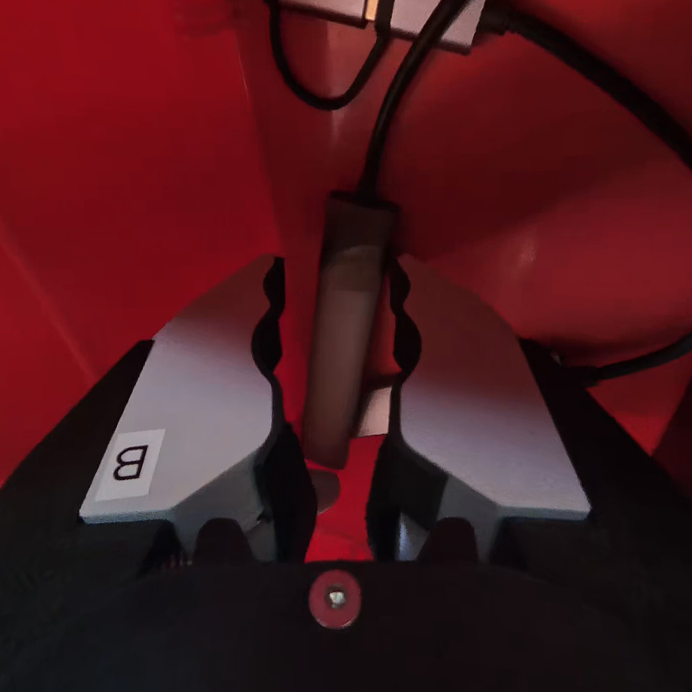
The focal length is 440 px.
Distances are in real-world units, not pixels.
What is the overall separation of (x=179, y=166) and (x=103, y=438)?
0.06 m

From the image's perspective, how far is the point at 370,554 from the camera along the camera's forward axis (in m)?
0.18

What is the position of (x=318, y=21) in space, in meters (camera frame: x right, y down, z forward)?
(-0.007, -0.079, 0.099)

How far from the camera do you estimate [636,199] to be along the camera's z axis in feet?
0.35

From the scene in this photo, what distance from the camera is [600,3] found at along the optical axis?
0.269ft

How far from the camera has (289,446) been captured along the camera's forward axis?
0.08m

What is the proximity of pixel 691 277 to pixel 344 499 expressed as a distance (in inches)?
5.67

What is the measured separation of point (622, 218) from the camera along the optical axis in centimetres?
11.1

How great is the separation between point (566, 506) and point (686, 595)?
1.5 cm

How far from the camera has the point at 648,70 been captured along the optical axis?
88 millimetres

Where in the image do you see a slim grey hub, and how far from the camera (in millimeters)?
[343,332], 144 millimeters

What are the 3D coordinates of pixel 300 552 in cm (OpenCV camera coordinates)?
(-0.9, 4.1, 9.5)

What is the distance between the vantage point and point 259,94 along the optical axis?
11.5cm

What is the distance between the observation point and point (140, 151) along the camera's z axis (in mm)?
90
